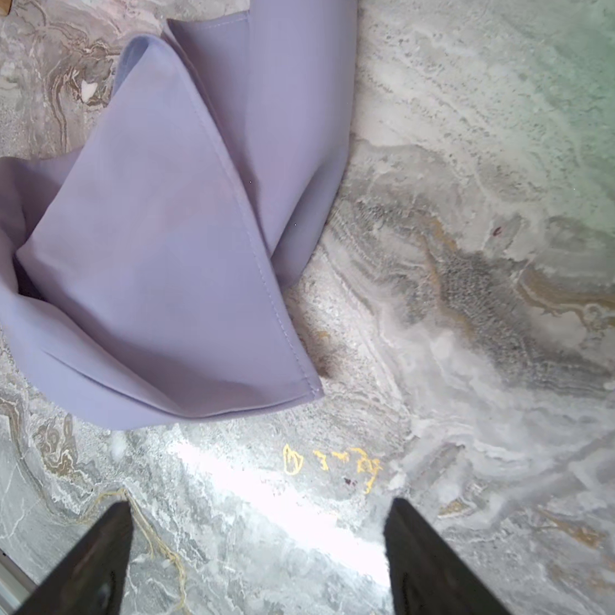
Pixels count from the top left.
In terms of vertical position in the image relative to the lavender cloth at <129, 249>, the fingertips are further down.
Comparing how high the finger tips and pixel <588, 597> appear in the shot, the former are higher.
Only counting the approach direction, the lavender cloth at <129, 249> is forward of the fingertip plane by 16.3 cm.
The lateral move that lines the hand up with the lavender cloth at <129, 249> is 8.0 cm left.
